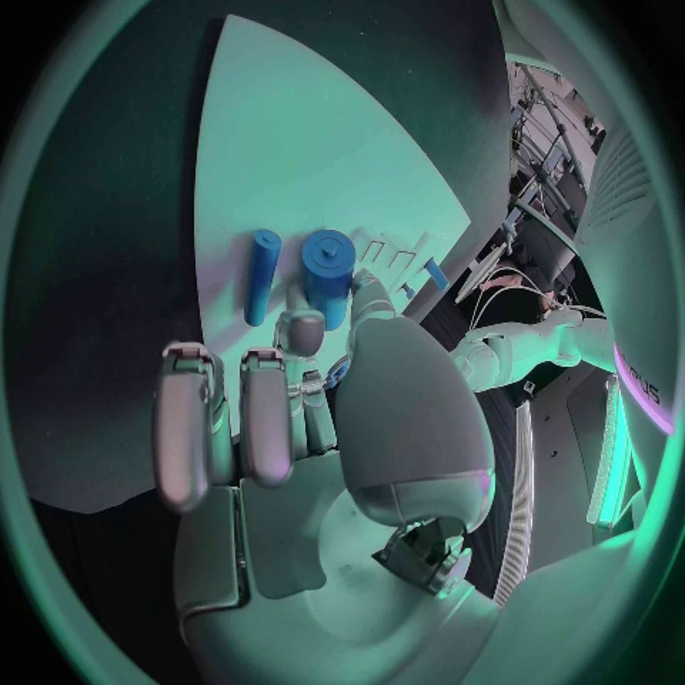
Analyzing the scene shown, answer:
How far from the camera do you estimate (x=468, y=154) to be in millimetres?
137

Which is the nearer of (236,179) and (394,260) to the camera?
(236,179)

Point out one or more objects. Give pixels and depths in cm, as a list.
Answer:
- blue cylinder (261,276): 9.4 cm

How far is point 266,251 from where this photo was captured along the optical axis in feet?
0.28

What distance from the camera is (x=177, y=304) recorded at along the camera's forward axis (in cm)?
8.6

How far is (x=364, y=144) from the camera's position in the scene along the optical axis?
0.09m

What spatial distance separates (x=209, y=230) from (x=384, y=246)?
127 mm

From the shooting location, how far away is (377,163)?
3.89 inches

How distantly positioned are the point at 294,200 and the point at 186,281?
6.7 centimetres

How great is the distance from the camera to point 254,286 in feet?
0.32

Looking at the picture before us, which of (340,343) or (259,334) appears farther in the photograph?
(340,343)

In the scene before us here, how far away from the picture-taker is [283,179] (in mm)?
76

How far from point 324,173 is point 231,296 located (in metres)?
0.08

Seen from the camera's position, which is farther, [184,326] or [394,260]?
[394,260]

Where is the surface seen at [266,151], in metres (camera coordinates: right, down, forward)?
(-0.030, -0.064, 0.062)

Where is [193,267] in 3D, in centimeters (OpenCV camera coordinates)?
(-7.4, -3.1, 8.0)

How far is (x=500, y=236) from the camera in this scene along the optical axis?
3.595 feet
